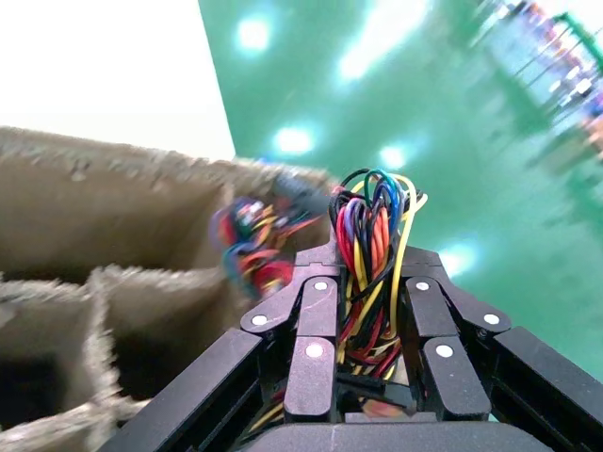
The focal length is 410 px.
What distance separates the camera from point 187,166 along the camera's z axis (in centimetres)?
31.5

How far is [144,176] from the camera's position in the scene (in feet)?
1.026

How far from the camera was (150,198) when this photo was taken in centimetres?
33.1

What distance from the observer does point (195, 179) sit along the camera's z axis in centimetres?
32.6
